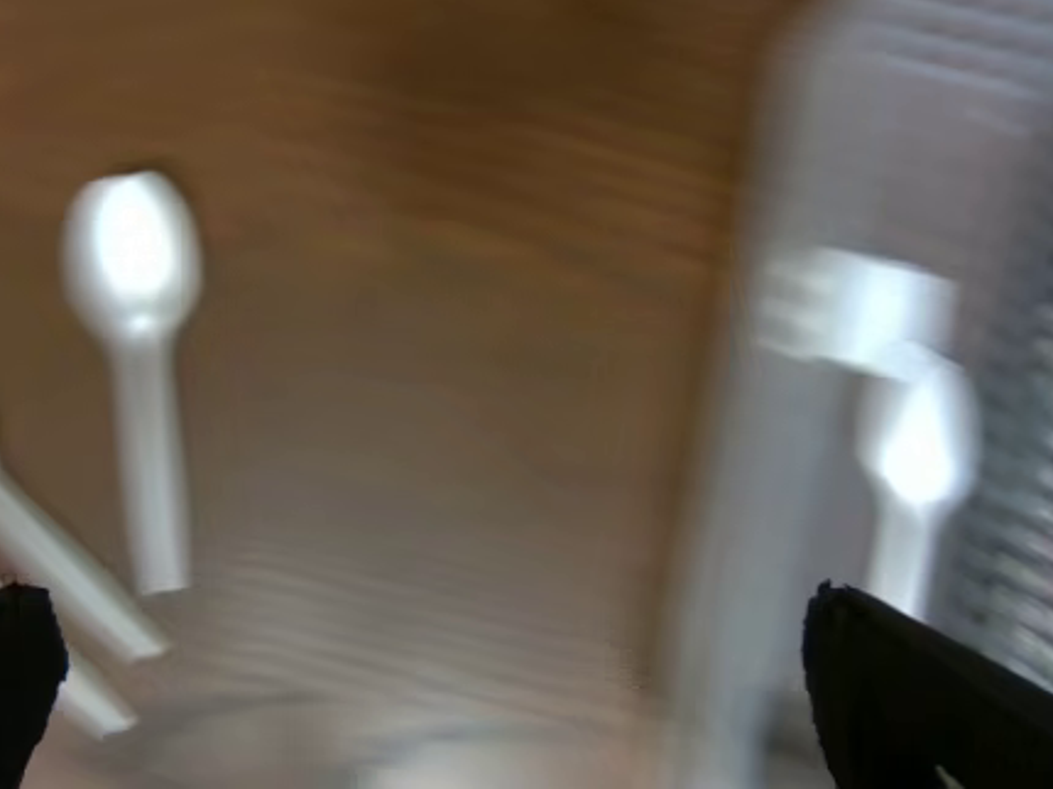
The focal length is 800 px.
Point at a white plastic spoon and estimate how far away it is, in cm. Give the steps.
Position in the image: (919, 412)
Edges: (875, 480), (970, 480)
Size in pixels = 970 - 875 = 95 px
Physical size ~ 4.0 cm
Depth = focal length * physical size / size in pixels = 800 * 4.0 / 95 = 33.7 cm
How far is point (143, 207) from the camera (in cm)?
31.5
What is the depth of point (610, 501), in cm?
32.9
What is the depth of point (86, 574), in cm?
32.6
